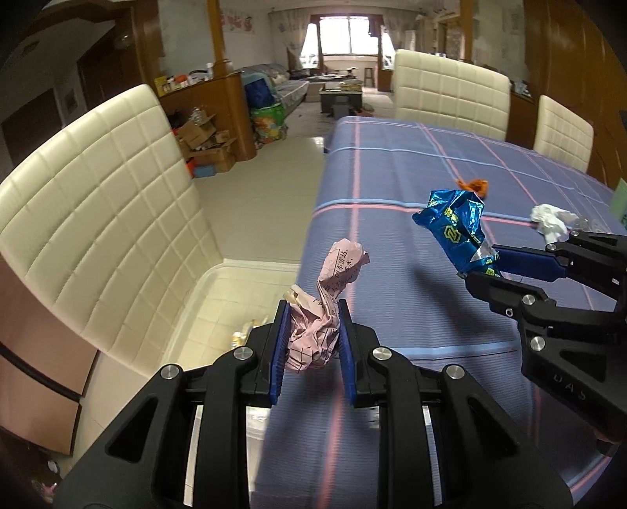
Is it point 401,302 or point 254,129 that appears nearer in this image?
point 401,302

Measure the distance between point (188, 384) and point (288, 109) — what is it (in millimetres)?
3733

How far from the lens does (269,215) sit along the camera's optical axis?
1.538m

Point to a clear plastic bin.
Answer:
[243, 294]

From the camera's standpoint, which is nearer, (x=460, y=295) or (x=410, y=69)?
(x=460, y=295)

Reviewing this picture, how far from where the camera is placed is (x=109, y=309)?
0.917ft

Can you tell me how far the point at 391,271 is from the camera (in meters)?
0.200

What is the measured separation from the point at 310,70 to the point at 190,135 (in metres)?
4.450

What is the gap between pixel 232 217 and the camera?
1.560 meters

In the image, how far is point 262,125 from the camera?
227.3 cm

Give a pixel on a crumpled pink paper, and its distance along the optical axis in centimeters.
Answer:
[327,309], 10.8 centimeters

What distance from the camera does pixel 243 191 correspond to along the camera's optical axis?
1.770 m

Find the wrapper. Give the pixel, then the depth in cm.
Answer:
(457, 225), 13.0 cm

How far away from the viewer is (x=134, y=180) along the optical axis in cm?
32.5

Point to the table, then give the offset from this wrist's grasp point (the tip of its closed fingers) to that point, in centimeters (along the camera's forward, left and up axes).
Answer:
[412, 184], offset (16.4, -13.2, 12.4)

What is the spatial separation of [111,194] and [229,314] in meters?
0.369

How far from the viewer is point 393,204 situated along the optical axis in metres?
0.265

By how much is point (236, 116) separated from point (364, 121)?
1.839 meters

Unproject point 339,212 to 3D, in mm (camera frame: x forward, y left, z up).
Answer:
(262, -30, 44)

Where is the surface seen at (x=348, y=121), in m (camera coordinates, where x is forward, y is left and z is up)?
(0.498, -0.082, 0.300)

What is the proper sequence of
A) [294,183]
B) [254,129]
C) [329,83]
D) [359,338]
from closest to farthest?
[359,338] < [294,183] < [254,129] < [329,83]
